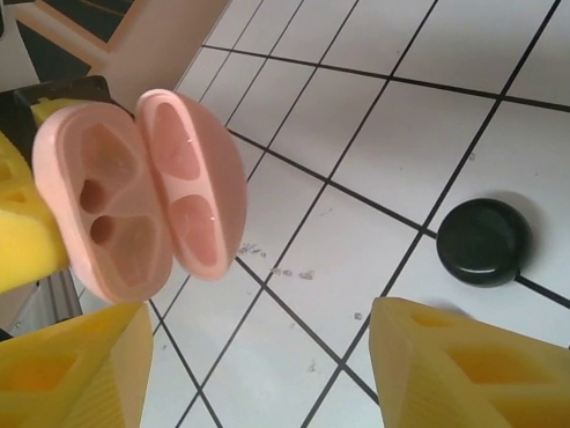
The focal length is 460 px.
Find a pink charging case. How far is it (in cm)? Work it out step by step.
Pixel: (147, 191)
Opposite edges: (56, 217), (240, 165)
Apparent size = sqrt((240 - 56)^2 + (217 - 165)^2) = 191 px
True size: about 4.4 cm
Depth = focal length * true size / apparent size = 460 * 4.4 / 191 = 10.6 cm
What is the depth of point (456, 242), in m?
0.253
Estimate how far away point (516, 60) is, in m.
0.299
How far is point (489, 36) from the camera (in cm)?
32.4
